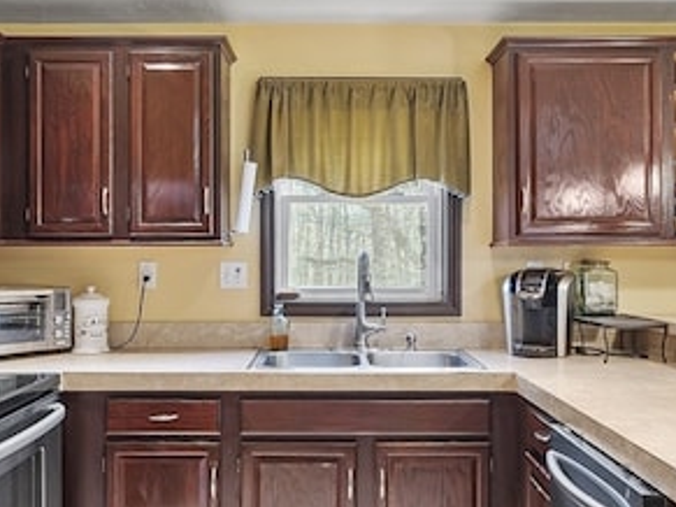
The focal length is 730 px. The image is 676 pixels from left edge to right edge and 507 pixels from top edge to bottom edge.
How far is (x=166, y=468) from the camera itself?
251 centimetres

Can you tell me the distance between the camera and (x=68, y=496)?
2489mm

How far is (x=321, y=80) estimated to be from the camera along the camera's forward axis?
316cm

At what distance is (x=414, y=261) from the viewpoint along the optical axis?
3.29 meters

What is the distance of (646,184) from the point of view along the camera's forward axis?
114 inches

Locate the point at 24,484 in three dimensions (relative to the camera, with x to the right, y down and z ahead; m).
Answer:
(-0.93, 0.69, 2.17)

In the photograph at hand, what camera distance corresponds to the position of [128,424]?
8.23ft

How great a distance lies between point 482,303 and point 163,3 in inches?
72.8

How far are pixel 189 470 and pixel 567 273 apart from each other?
5.27 feet

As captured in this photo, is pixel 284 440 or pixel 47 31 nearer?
pixel 284 440

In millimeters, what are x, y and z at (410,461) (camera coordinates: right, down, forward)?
(246, 711, 2511)

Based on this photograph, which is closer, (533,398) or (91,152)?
(533,398)

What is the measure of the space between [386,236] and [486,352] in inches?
26.5

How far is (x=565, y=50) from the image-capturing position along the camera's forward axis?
2887 millimetres

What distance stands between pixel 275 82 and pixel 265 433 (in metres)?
1.50

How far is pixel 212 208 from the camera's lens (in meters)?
2.86

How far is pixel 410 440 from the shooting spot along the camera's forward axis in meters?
2.52

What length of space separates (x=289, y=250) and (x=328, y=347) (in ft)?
1.53

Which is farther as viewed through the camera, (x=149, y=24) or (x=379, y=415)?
(x=149, y=24)

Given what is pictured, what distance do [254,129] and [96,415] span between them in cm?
135

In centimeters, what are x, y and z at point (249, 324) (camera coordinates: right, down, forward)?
(-39, 31, 318)

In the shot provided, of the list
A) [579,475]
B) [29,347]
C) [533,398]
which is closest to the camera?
[579,475]

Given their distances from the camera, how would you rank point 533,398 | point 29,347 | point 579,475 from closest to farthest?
point 579,475, point 533,398, point 29,347
